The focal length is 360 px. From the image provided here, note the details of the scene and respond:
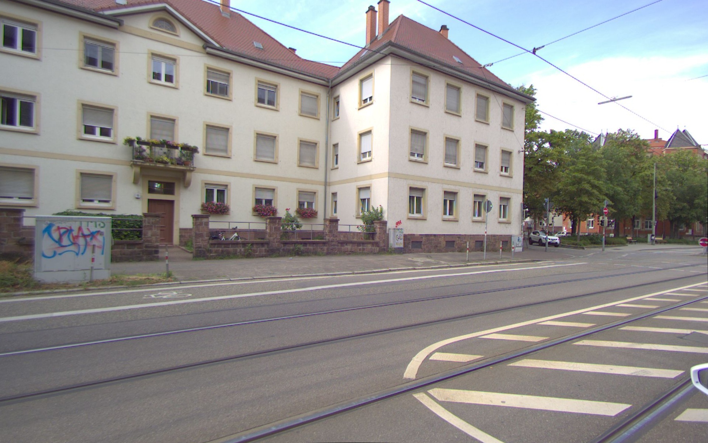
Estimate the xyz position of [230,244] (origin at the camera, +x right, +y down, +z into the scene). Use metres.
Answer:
(-4.96, 0.78, 14.24)

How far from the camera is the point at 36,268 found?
815 centimetres

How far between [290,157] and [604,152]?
43.1m

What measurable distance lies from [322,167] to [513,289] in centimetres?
1636

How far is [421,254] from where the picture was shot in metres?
17.6

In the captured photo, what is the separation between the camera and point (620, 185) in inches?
1815

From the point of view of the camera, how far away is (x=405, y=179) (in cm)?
1945

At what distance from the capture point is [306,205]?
75.1 ft

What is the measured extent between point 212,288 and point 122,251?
607cm

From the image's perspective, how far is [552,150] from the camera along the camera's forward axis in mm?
29595

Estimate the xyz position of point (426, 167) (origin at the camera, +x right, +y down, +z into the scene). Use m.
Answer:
(3.91, -3.05, 20.31)

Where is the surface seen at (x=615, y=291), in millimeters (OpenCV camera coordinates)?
(6457, 1618, 9036)

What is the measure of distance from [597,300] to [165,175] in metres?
18.5

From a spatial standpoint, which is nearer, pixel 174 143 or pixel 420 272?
pixel 420 272

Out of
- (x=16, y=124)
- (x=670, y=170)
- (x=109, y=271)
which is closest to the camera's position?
(x=109, y=271)

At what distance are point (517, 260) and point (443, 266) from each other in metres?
5.93

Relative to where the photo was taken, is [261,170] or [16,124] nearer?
[16,124]

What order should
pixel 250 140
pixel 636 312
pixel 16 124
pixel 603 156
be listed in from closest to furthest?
pixel 636 312 → pixel 16 124 → pixel 250 140 → pixel 603 156

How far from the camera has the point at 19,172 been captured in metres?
15.3

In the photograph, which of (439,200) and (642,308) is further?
(439,200)

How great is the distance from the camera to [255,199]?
21.4 m

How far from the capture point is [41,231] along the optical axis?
26.8 ft

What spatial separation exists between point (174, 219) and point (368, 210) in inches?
391
